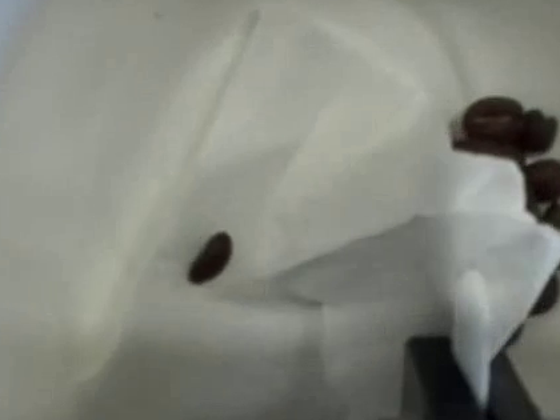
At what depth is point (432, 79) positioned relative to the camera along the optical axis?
193mm

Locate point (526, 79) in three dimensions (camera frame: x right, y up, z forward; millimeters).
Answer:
(50, 26, 204)

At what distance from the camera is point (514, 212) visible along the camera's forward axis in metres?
0.16

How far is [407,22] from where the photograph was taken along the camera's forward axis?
0.600 ft

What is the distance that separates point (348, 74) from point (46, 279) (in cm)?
6.3

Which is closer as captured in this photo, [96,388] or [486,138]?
[96,388]

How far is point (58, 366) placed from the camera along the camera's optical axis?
0.17 m

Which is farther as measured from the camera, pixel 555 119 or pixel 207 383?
pixel 555 119

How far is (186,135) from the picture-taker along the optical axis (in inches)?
6.79

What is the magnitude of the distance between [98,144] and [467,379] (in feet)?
0.24

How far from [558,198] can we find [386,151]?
0.06m

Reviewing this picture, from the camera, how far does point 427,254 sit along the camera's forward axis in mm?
157

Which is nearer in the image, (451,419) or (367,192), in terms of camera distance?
(451,419)

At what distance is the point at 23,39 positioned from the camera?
16.3 centimetres

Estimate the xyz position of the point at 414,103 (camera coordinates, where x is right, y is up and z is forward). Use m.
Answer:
(0.024, 0.019, 0.175)

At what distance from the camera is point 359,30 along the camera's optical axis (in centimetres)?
17.6

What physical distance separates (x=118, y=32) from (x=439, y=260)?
6.6 centimetres
